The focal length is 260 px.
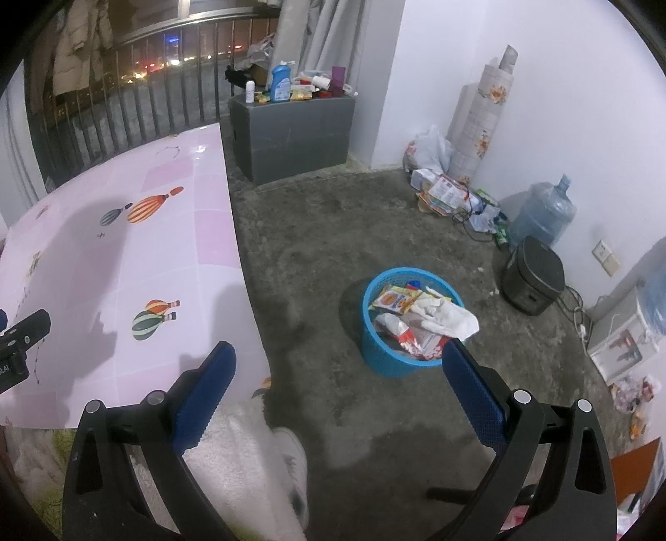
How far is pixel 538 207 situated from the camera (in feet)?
2.762

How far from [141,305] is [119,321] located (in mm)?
27

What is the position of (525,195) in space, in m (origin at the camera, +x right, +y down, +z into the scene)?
(1.020, -0.442, 1.008)

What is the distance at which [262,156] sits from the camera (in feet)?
3.474

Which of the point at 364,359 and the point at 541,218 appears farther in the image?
the point at 541,218

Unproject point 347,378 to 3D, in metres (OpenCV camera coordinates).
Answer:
(0.036, 0.265, 0.631)

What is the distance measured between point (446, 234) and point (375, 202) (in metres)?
0.365

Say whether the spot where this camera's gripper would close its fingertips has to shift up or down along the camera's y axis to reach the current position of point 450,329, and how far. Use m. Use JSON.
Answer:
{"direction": "down", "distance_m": 0.067}

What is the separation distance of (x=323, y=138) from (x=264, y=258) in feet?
2.393

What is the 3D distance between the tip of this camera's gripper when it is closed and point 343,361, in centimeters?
56.5

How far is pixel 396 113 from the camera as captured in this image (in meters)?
1.108

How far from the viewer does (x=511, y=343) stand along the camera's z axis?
0.709m

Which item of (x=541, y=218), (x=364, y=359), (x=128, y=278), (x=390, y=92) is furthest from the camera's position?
(x=390, y=92)

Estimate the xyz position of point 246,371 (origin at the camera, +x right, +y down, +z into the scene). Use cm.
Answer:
(-7.1, 7.6, 18.8)

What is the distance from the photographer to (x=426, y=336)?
0.489m

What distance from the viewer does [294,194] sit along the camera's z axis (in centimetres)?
114.0

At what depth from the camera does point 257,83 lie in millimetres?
1231

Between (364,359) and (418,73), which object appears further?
(418,73)

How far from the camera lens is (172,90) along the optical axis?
54.63 inches

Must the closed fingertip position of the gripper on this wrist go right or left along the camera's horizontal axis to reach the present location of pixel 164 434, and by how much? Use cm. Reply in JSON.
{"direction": "left", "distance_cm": 4.5}

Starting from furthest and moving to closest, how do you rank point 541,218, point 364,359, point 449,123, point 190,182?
point 449,123 → point 541,218 → point 364,359 → point 190,182

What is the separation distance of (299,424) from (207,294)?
0.488 metres

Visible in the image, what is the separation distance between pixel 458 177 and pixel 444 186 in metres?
0.256

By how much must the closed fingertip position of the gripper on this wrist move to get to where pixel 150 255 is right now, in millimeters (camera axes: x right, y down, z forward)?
(-168, -58, 57)

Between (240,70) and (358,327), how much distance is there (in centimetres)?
182.7

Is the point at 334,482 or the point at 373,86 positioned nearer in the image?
the point at 334,482

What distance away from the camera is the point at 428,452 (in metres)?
0.501
